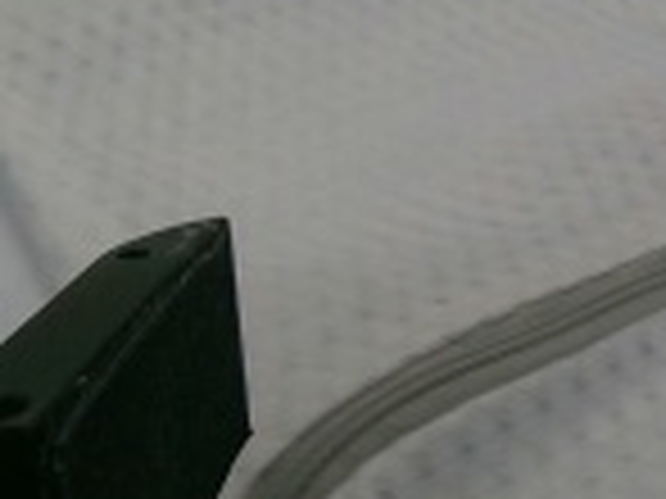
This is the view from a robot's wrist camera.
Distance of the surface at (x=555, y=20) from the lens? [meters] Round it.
around 0.23 meters
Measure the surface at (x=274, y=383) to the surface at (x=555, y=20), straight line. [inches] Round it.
around 5 inches
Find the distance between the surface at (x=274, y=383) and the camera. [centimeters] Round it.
around 16 centimeters
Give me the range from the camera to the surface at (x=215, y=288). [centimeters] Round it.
around 10 centimeters
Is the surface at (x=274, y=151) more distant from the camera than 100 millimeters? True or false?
true
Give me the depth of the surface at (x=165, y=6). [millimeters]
around 230 millimeters
